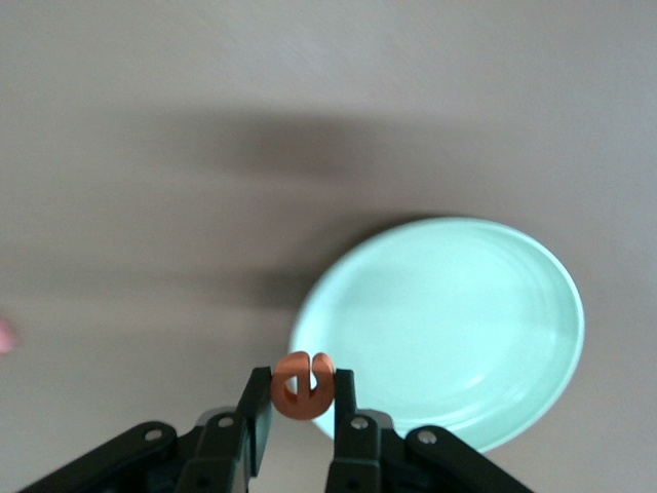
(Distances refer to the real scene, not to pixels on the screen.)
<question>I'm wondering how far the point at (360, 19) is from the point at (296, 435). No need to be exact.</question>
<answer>Around 30 centimetres.</answer>
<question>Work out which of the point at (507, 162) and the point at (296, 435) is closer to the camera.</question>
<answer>That would be the point at (507, 162).</answer>
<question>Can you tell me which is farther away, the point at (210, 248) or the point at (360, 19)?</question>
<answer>The point at (210, 248) is the more distant one.</answer>
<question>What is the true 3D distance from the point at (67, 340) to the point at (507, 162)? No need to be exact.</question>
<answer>The distance is about 32 centimetres.</answer>
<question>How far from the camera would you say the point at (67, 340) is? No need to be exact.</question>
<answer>Roughly 28 centimetres from the viewpoint.</answer>
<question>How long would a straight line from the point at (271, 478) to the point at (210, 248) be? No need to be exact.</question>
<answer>Close to 21 centimetres.</answer>
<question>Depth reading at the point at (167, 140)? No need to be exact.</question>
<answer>I'd say 23 centimetres.</answer>
